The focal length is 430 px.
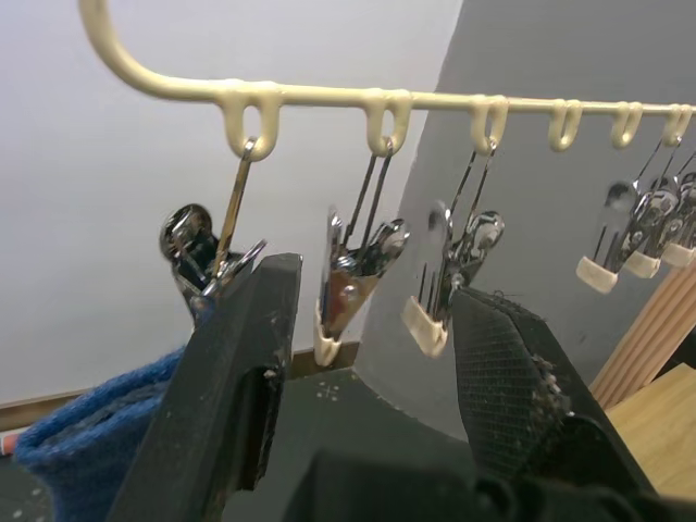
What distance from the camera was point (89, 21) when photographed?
10.8cm

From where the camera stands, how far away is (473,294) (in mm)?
98

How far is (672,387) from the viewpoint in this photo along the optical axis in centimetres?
43.3

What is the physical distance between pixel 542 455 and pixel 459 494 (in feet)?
0.082

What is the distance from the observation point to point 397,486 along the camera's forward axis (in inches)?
1.84

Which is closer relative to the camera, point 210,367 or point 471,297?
point 210,367

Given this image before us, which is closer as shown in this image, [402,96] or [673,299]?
[402,96]

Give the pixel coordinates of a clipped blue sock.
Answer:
(88, 456)

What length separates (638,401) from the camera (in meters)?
0.411

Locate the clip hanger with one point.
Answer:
(359,97)

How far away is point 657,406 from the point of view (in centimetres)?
40.8

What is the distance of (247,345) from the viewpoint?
6.8 cm

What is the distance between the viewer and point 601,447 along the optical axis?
0.198ft

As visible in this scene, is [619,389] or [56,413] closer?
[56,413]

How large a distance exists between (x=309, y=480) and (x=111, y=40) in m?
0.120

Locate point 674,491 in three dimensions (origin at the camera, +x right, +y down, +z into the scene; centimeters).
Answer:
(25.7, 17.8, 32.5)

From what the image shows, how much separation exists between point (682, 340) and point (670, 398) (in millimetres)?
90

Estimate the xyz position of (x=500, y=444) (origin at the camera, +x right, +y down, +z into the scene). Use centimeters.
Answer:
(2.7, 3.2, 7.3)

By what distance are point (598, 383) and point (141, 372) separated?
1.962ft
